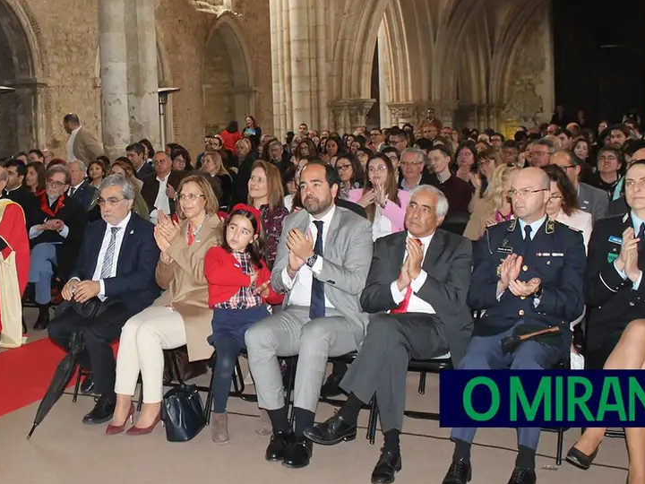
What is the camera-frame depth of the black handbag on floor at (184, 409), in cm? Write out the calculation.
Edges: (182, 383), (182, 442)
Real span across the view ~ 30.6 cm
Apparent span = 442 - 383 = 59 px
Focal length ~ 980 px
Distance = focal length * real span / apparent span = 980 * 30.6 / 59 = 508.3 cm
